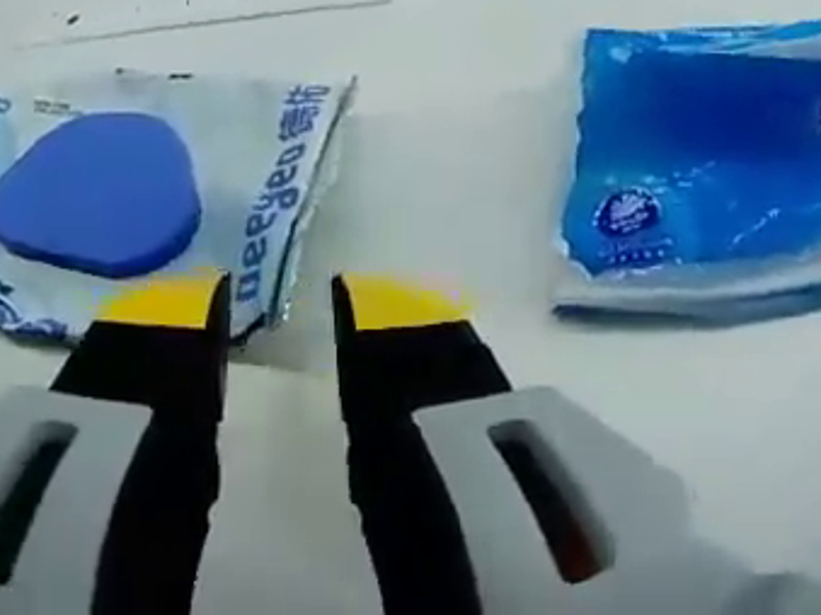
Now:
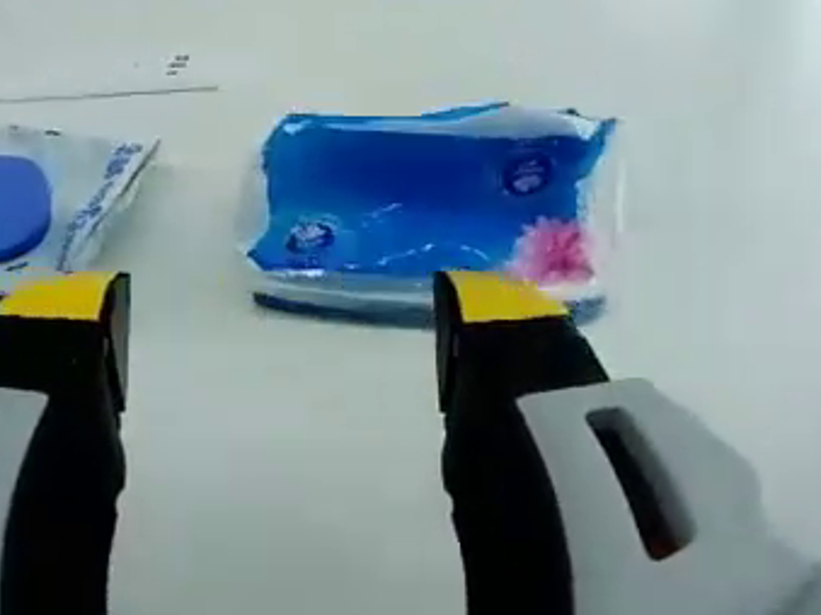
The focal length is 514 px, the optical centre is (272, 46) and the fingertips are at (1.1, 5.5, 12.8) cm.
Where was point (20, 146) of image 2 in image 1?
[135, 98]
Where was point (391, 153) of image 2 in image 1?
[714, 85]
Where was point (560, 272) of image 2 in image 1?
out of view
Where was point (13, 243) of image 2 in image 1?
[153, 246]
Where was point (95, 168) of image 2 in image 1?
[259, 123]
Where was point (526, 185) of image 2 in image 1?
out of view
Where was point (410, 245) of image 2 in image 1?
[758, 212]
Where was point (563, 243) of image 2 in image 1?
out of view
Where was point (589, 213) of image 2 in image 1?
out of view
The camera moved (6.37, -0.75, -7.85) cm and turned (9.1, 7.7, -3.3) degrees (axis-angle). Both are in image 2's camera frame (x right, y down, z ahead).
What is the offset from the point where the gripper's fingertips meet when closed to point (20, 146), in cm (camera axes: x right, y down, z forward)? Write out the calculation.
Same point in image 1: (135, 98)
Lens distortion: too large to triangulate
Depth: about 29.6 cm
Right of the camera: about -16.2 cm
Down from the camera: about 6.4 cm
Offset = (right, down, depth) - fingertips = (-16.2, 6.4, 29.6) - (1.1, 5.5, 12.8) = (-17.3, 0.9, 16.8) cm
Between the fingers? no
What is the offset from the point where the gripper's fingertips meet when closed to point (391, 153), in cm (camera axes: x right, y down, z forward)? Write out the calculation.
Same point in image 1: (714, 85)
Lens distortion: too large to triangulate
Depth: about 18.9 cm
Right of the camera: about 4.5 cm
Down from the camera: about 4.1 cm
Offset = (right, down, depth) - fingertips = (4.5, 4.1, 18.9) - (1.1, 5.5, 12.8) = (3.4, -1.4, 6.1) cm
Between the fingers? no
